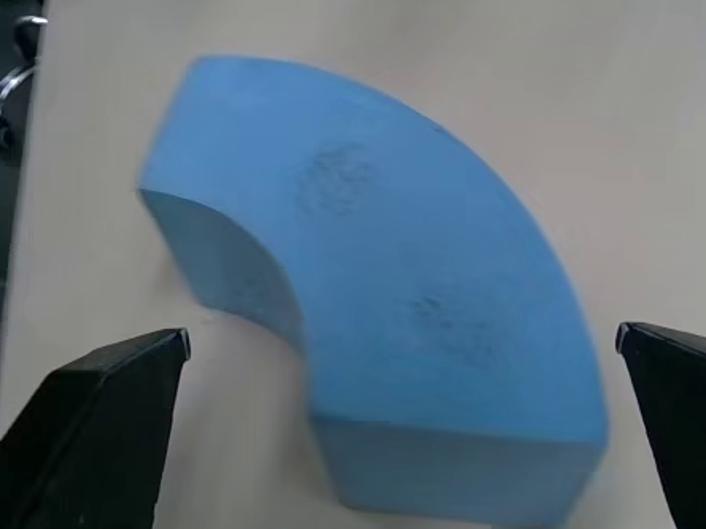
the light blue curved foam block seen at (390, 278)–the spot at pixel (70, 461) distance	60 mm
farther from lens, the spot at pixel (70, 461) or the light blue curved foam block seen at (390, 278)	The light blue curved foam block seen at (390, 278)
measured depth of the spot at pixel (80, 520)	65 mm
the spot at pixel (161, 212) depth value	131 mm
measured distance the spot at pixel (161, 212) to the spot at pixel (411, 224)	52 mm
spatial distance the spot at pixel (430, 264) to the spot at pixel (126, 485)	60 mm
point-to-point distance the spot at pixel (80, 520)–the spot at pixel (404, 507)	71 mm
lens-to-spot at pixel (404, 507) distance	121 mm
